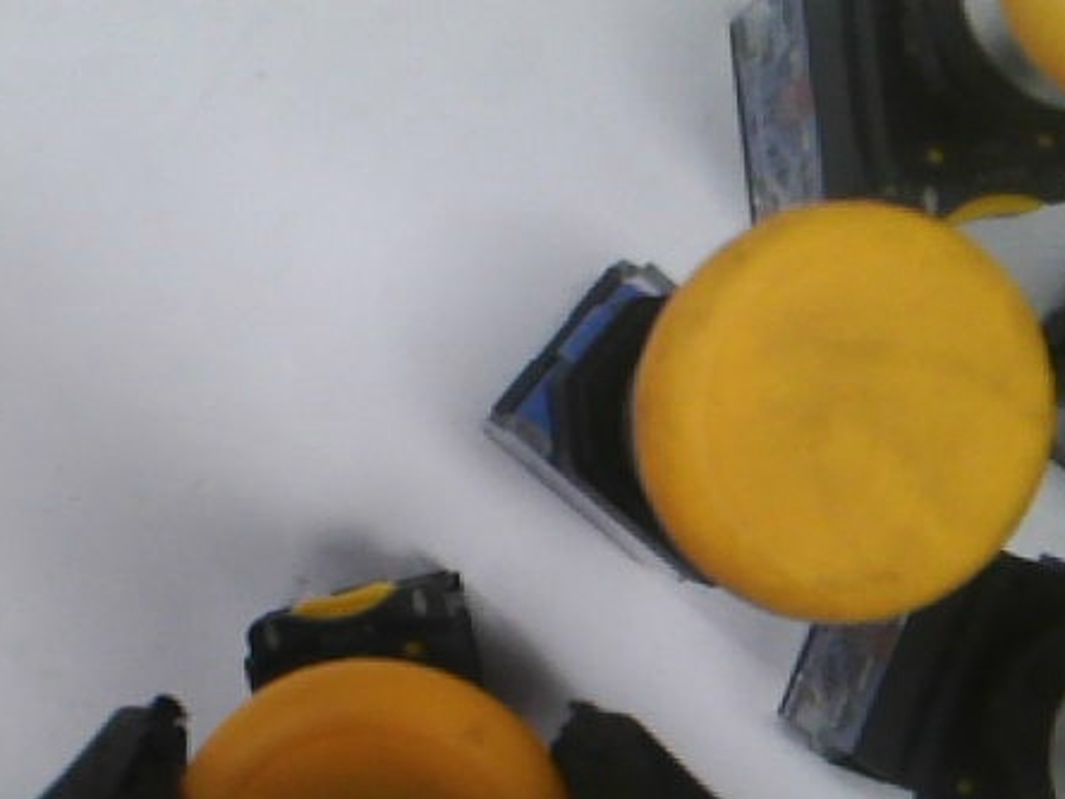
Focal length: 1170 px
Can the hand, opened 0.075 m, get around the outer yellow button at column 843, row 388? Yes
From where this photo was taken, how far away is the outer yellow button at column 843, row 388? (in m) 0.105 m
